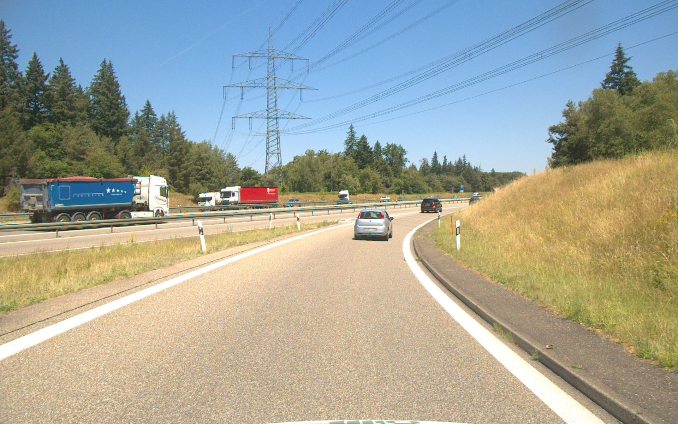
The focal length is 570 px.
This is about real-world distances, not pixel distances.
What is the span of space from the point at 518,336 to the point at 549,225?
543 inches

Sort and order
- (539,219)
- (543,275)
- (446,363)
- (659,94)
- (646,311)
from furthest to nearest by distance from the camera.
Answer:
1. (659,94)
2. (539,219)
3. (543,275)
4. (646,311)
5. (446,363)

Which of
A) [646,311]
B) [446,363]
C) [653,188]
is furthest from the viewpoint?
[653,188]

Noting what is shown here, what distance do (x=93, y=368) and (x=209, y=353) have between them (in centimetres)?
115

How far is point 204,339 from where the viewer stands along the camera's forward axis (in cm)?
679

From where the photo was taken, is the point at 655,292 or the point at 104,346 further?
the point at 655,292

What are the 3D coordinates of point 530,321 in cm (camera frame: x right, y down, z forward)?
(253, 146, 773)

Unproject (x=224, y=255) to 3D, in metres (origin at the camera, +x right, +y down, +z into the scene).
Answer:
(-3.85, 1.42, 18.21)

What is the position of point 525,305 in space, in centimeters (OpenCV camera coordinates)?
(285, 145, 896)

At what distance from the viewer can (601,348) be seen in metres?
6.21

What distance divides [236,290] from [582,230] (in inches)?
377

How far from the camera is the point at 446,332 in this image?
7523 mm

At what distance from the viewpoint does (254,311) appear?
865 centimetres

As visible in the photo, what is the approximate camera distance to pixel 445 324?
26.8 ft

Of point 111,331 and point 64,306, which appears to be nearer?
point 111,331

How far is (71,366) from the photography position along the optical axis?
5.51 meters

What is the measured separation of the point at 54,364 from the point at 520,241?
15529mm

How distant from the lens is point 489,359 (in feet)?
20.5

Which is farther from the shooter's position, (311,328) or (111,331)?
(311,328)

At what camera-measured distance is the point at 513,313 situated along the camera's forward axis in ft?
27.6

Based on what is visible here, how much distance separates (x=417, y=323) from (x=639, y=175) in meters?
14.0

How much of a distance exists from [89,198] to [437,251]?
28.8 m

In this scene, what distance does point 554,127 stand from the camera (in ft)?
254
